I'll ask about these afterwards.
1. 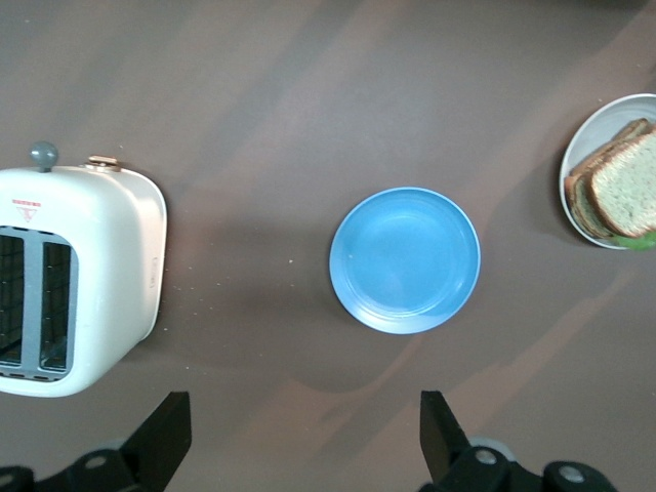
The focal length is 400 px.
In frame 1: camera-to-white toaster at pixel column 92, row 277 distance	0.37 metres
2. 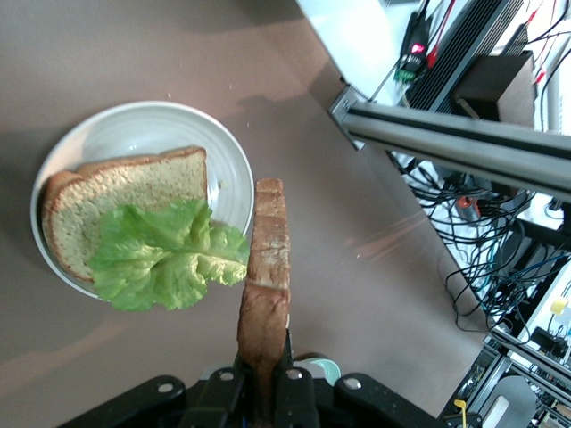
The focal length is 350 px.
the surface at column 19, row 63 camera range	0.25 metres
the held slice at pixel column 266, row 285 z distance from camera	0.14 metres
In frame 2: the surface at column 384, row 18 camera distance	0.44 metres
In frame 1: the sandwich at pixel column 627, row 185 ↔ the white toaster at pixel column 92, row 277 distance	0.60 metres
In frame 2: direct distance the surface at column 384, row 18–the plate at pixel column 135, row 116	0.34 metres
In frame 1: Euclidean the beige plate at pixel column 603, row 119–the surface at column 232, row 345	0.59 metres
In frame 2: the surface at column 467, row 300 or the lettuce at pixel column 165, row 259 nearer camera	the lettuce at pixel column 165, row 259
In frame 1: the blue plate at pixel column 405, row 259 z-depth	0.54 metres
